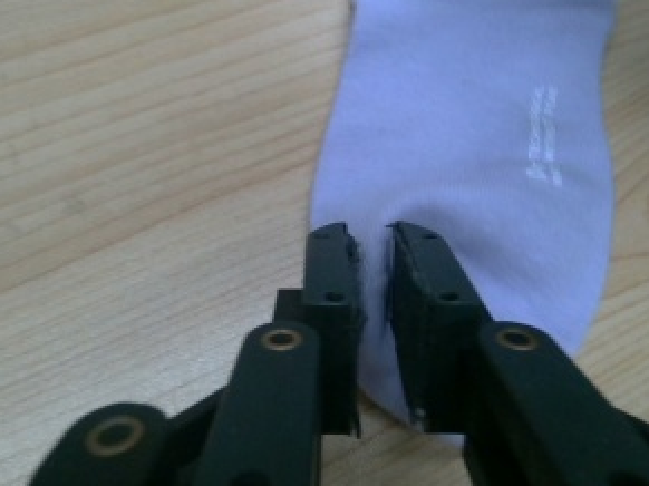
* **nearer of the spot at pixel (x=556, y=391) and the spot at pixel (x=14, y=277):** spot at pixel (x=556, y=391)
* **distance camera to the spot at pixel (x=39, y=195) (centimeters):** 13
* **pixel of the sock:** (x=471, y=103)
